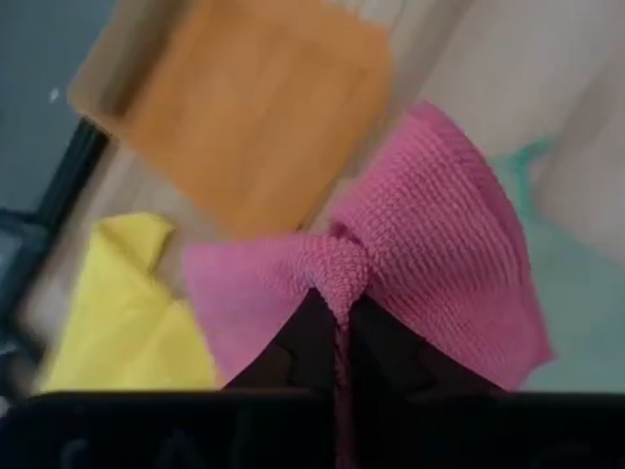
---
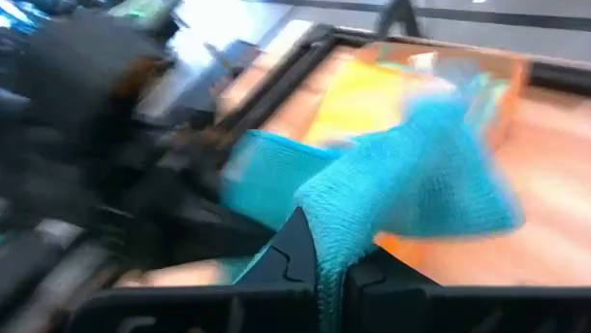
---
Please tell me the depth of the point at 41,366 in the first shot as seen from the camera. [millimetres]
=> 414 mm.
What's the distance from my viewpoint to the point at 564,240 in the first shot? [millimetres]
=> 298 mm.
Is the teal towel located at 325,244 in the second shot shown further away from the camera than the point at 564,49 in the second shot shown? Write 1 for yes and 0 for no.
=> 0
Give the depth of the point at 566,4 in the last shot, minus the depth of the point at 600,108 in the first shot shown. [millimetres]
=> 894 mm.
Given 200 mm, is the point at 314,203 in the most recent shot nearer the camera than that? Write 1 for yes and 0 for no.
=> 1
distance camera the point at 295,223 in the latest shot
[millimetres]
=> 91 mm.
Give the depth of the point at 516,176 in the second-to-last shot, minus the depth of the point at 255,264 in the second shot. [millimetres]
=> 241 mm.
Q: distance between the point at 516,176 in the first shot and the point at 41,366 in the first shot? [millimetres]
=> 469 mm.
